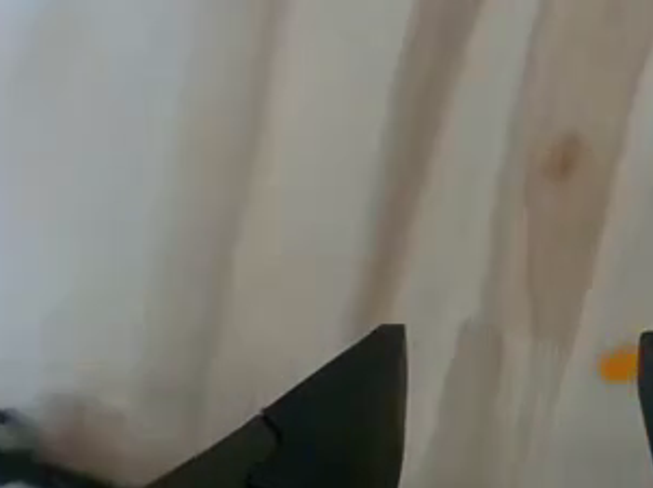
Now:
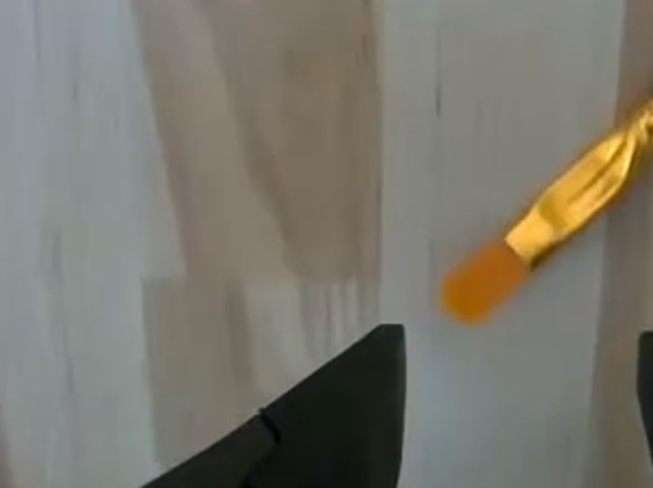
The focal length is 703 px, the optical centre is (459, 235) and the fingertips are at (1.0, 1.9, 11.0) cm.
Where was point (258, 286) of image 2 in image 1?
[511, 336]
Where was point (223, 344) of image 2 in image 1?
[488, 362]
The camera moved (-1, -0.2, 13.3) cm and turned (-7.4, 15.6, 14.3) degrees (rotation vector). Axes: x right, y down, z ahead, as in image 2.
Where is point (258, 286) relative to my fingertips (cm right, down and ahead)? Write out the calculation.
In image 1: (511, 336)
Lens distortion: small
Corrected for the turn = (511, 336) rotated by (7.4, -15.6, -14.3) degrees = (332, 254)
Shift in x = 332 - 258 = 74 px
Pixels from centre = 332 - 459 = -127 px
Depth = (focal length · move right - pixels from centre · move ahead) / shift = (703 · (-1) - (-127) · 13.3) / 74 = (-703 - (-1689.1)) / 74 = 986.1 / 74 = 13.3 cm
Right of the camera = (x - centre x) · depth / focal length = (258 - 459) · 13.3 / 703 = -3.8 cm
Down from the camera = (y - centre y) · depth / focal length = (286 - 235) · 13.3 / 703 = 1.0 cm
Offset = (right, down, depth) - fingertips = (-3.8, 1.0, 13.3) - (1.0, 1.9, 11.0) = (-4.8, -0.9, 2.3) cm
Between the fingers? no
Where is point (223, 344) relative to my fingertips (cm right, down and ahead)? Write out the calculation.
In image 1: (488, 362)
Lens distortion: small
Corrected for the turn = (488, 362) rotated by (7.4, -15.6, -14.3) degrees = (316, 285)
Shift in x = 316 - 223 = 93 px
Pixels from centre = 316 - 459 = -143 px
Depth = (focal length · move right - pixels from centre · move ahead) / shift = (703 · (-1) - (-143) · 13.3) / 93 = (-703 - (-1901.9)) / 93 = 1198.9 / 93 = 12.9 cm
Right of the camera = (x - centre x) · depth / focal length = (223 - 459) · 12.9 / 703 = -4.3 cm
Down from the camera = (y - centre y) · depth / focal length = (344 - 235) · 12.9 / 703 = 2.0 cm
Offset = (right, down, depth) - fingertips = (-4.3, 2.0, 12.9) - (1.0, 1.9, 11.0) = (-5.3, 0.1, 1.9) cm
Between the fingers? no
